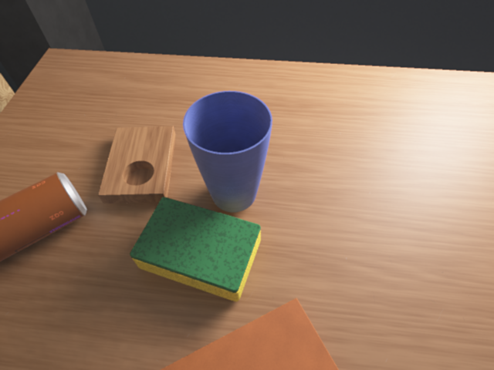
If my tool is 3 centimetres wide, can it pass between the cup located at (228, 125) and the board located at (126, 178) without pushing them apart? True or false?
true
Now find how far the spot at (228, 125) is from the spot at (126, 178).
14 centimetres
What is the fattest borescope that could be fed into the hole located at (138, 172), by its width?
4 centimetres
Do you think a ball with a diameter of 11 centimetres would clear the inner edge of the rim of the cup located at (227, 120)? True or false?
false
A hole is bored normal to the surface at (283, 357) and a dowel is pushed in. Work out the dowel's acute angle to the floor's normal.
0 deg
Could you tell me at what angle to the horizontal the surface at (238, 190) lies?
82 deg
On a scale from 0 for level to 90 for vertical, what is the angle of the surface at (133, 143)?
0 deg
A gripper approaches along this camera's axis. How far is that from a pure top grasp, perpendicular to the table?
35 deg
